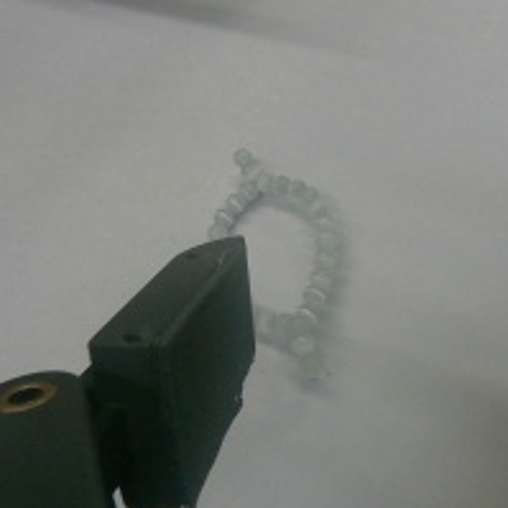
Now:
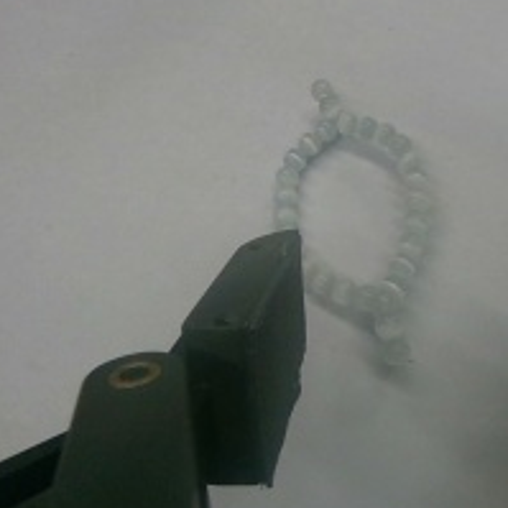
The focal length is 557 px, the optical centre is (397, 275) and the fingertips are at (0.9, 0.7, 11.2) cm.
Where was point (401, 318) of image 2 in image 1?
[312, 337]
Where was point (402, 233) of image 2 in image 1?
[313, 268]
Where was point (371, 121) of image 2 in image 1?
[285, 179]
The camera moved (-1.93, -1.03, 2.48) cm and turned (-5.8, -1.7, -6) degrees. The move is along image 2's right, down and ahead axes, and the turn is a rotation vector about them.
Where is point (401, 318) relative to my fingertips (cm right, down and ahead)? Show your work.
Same point in image 1: (312, 337)
Lens distortion: small
With the camera's turn undone = (312, 337) rotated by (5.8, 1.7, 6) degrees = (326, 272)
Shift in x = 326 − 401 = -75 px
Pixels from centre = 326 − 397 = -71 px
Depth = (focal length × move right − pixels from centre × move ahead) ÷ shift = (557 × (-1.93) − (-71) × 2.48) ÷ (-75) = (-1075.01 − (-176.08)) ÷ (-75) = -898.93 ÷ (-75) = 12.0 cm
Right of the camera = (x − centre x) × depth ÷ focal length = (401 − 397) × 12.0 ÷ 557 = 0.1 cm
Down from the camera = (y − centre y) × depth ÷ focal length = (318 − 275) × 12.0 ÷ 557 = 0.9 cm
From the fingertips = (right, down, depth) − fingertips = (0.1, 0.9, 12.0) − (0.9, 0.7, 11.2) = (-0.8, 0.2, 0.8) cm
If I closed now, would that point be between the fingertips? maybe
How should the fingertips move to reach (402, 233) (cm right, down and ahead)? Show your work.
Same point in image 1: (313, 268)
Lens distortion: small
With the camera's turn undone = (313, 268) rotated by (5.8, 1.7, 6) degrees = (333, 204)
Shift in x = 333 − 402 = -69 px
Pixels from centre = 333 − 397 = -64 px
Depth = (focal length × move right − pixels from centre × move ahead) ÷ shift = (557 × (-1.93) − (-64) × 2.48) ÷ (-69) = (-1075.01 − (-158.72)) ÷ (-69) = -916.29 ÷ (-69) = 13.3 cm
Right of the camera = (x − centre x) × depth ÷ focal length = (402 − 397) × 13.3 ÷ 557 = 0.1 cm
Down from the camera = (y − centre y) × depth ÷ focal length = (233 − 275) × 13.3 ÷ 557 = -1.0 cm
From the fingertips = (right, down, depth) − fingertips = (0.1, -1.0, 13.3) − (0.9, 0.7, 11.2) = (-0.8, -1.7, 2.1) cm
If I closed now, would that point be between the fingertips? no
